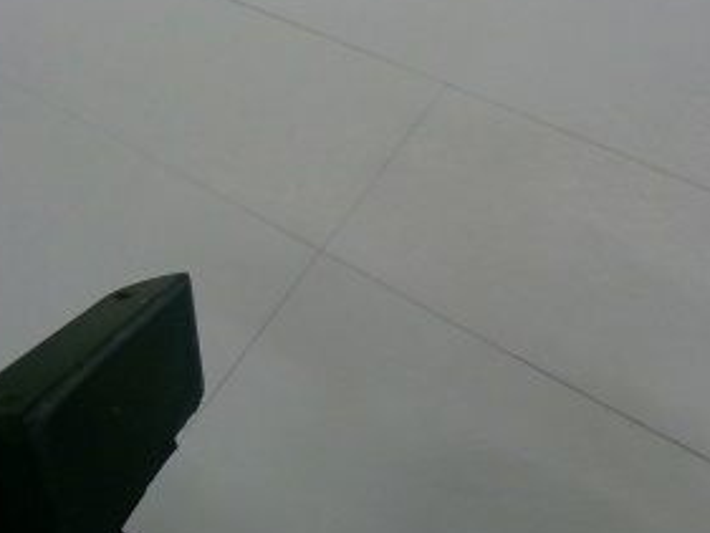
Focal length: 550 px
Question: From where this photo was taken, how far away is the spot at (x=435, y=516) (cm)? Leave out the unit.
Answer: 16.1

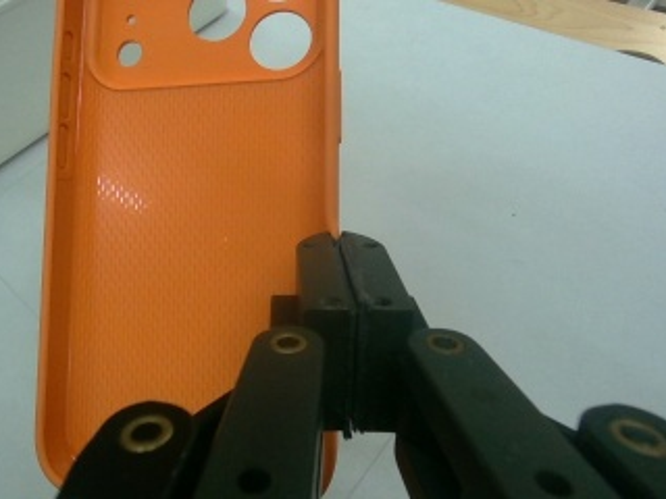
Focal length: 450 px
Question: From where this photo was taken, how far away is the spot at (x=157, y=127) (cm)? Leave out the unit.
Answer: 11.8

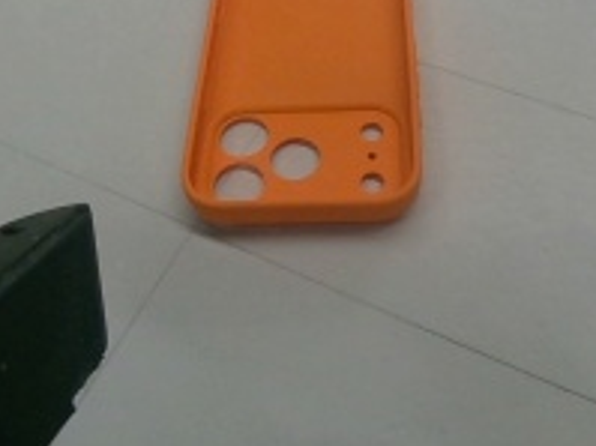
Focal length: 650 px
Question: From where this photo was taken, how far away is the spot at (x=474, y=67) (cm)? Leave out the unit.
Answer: 22.8

